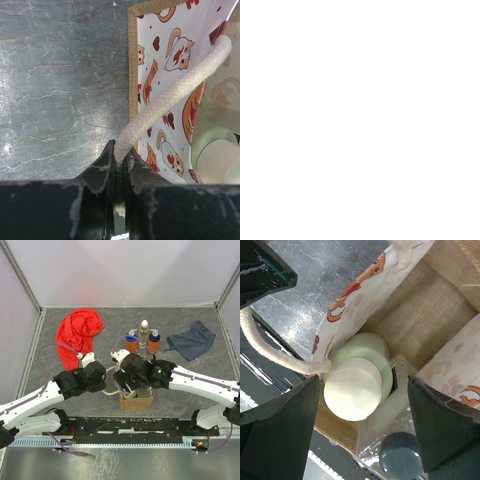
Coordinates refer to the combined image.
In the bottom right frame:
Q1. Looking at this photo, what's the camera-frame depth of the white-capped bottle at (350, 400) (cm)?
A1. The depth of the white-capped bottle at (350, 400) is 16.0 centimeters.

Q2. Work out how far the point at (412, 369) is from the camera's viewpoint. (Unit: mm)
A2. The distance between the lens and the point at (412, 369) is 295 millimeters.

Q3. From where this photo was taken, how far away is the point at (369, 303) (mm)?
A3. The distance from the camera to the point at (369, 303) is 219 millimeters.

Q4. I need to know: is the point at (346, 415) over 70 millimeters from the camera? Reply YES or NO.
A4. YES.

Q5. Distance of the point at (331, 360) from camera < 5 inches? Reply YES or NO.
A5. NO.

